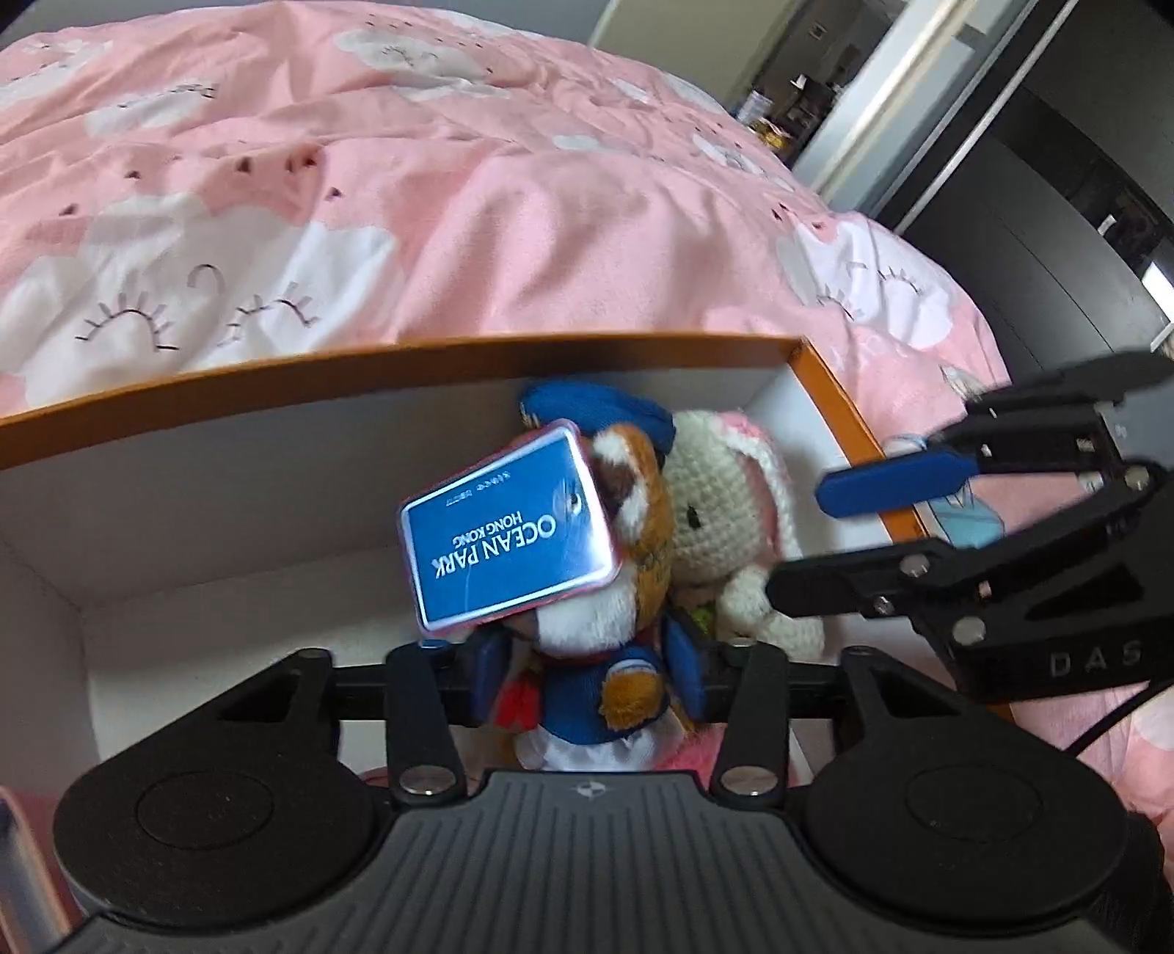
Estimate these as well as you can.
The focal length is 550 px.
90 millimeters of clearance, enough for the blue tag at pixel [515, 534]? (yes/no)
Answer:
Yes.
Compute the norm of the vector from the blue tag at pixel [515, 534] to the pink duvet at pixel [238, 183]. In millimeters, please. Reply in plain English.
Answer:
Straight-line distance, the blue tag at pixel [515, 534] to the pink duvet at pixel [238, 183]: 289 millimeters.
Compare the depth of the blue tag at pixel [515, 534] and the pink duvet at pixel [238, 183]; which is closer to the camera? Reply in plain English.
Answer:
Looking at the blue tag at pixel [515, 534] and the pink duvet at pixel [238, 183], what sits nearer the lens is the blue tag.
